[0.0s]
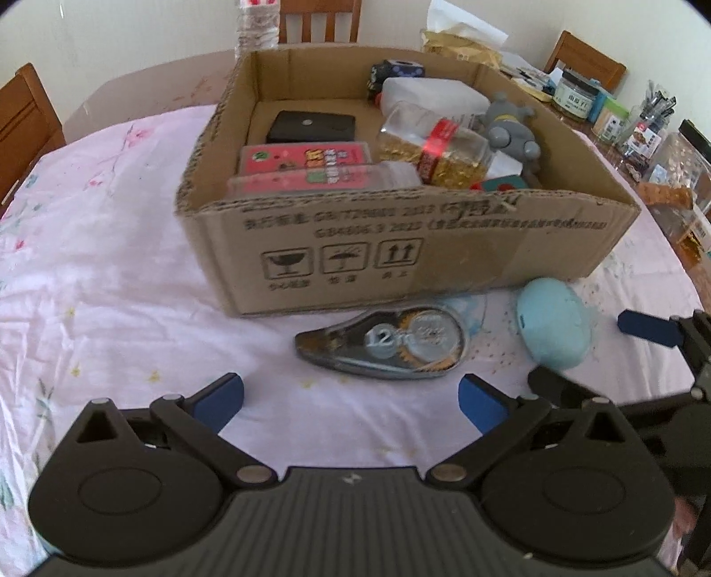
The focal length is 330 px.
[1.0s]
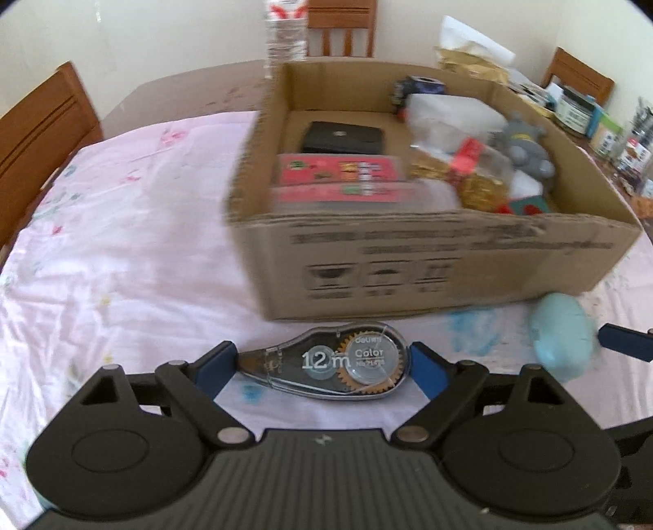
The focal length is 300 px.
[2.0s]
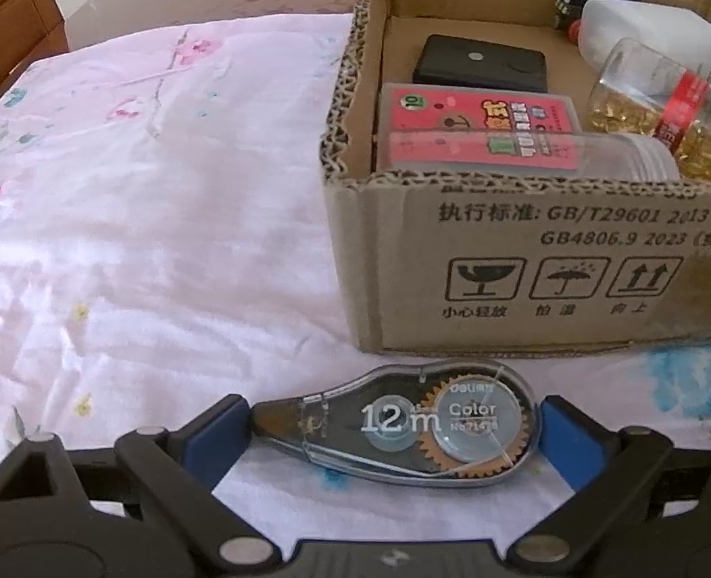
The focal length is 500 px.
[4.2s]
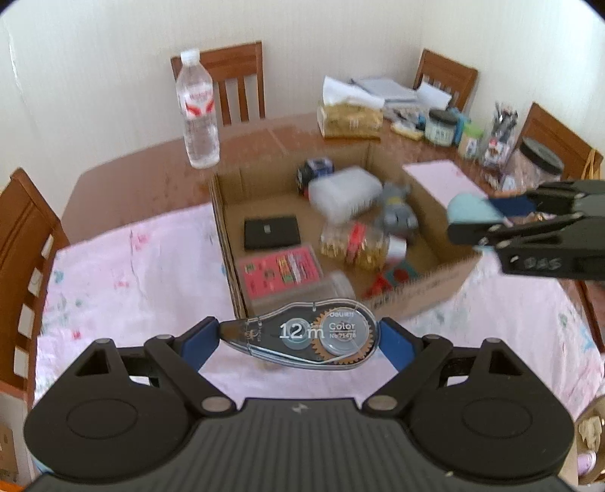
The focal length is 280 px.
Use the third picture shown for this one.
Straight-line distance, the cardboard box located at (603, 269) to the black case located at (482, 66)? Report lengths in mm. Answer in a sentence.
The Euclidean distance from the cardboard box located at (603, 269) to the black case located at (482, 66) measures 151mm.
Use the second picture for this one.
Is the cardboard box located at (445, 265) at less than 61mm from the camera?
No
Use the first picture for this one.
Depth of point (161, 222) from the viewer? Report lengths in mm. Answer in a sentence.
The scene depth at point (161, 222) is 195mm.
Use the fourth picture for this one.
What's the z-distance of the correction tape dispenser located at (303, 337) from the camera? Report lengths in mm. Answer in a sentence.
The image puts the correction tape dispenser located at (303, 337) at a depth of 135mm.
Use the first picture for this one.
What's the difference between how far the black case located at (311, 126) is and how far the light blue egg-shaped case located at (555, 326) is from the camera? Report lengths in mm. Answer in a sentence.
The offset in depth of the black case located at (311, 126) relative to the light blue egg-shaped case located at (555, 326) is 78mm.
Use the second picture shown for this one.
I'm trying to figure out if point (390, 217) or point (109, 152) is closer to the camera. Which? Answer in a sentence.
Comparing point (390, 217) and point (109, 152), the smaller distance from the camera belongs to point (390, 217).
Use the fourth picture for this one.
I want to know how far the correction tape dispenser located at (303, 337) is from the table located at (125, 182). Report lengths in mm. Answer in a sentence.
The direct distance between the correction tape dispenser located at (303, 337) and the table located at (125, 182) works out to 512mm.
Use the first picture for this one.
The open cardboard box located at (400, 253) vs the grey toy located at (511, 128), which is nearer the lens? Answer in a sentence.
Of the open cardboard box located at (400, 253) and the grey toy located at (511, 128), the lower depth value goes to the open cardboard box.
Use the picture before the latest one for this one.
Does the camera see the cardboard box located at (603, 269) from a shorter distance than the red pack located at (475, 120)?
Yes
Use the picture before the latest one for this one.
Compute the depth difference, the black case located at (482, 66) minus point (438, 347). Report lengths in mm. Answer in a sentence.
The difference in camera distance, the black case located at (482, 66) minus point (438, 347), is 72mm.
